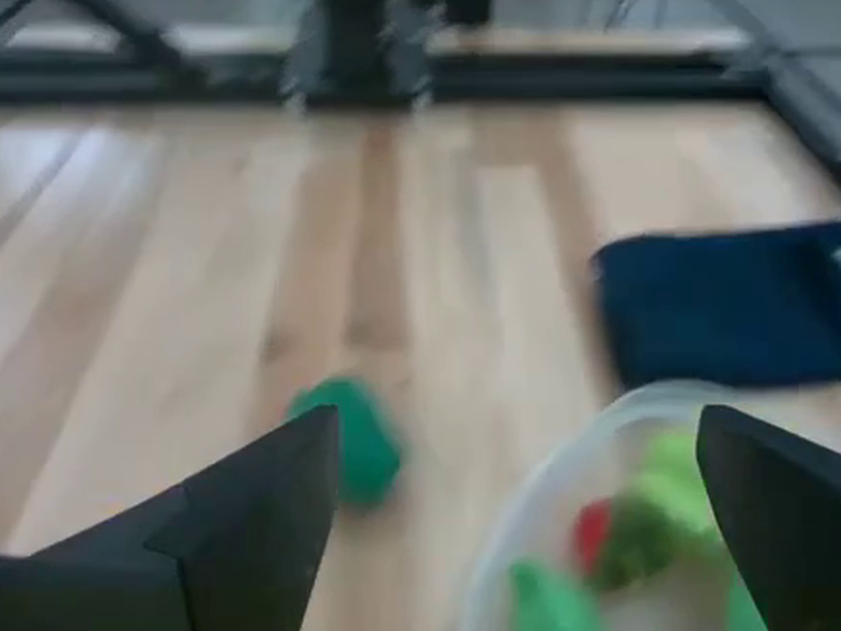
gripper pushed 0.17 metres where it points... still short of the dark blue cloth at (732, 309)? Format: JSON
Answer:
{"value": true}
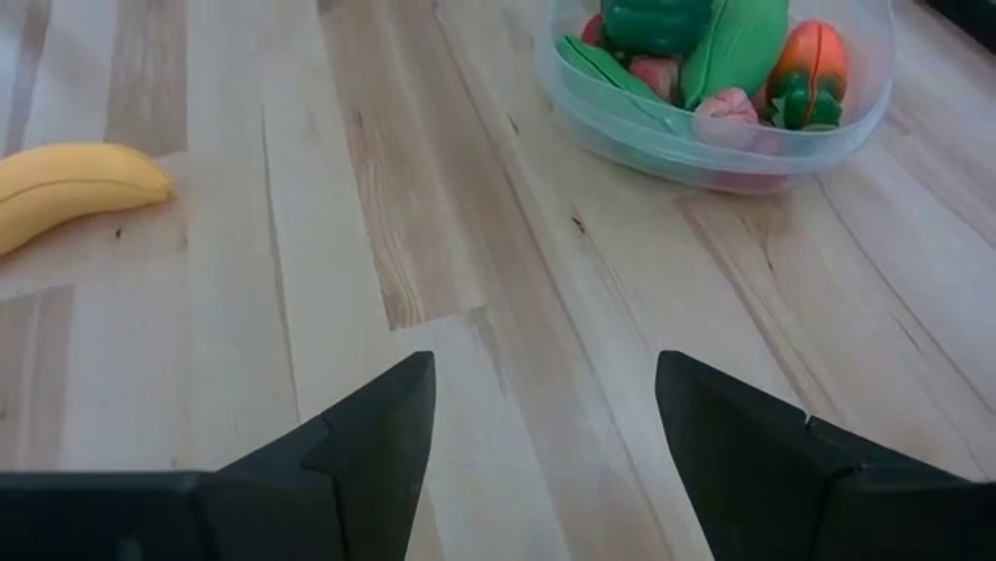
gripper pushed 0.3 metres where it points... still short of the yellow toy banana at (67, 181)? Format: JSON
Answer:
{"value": false}
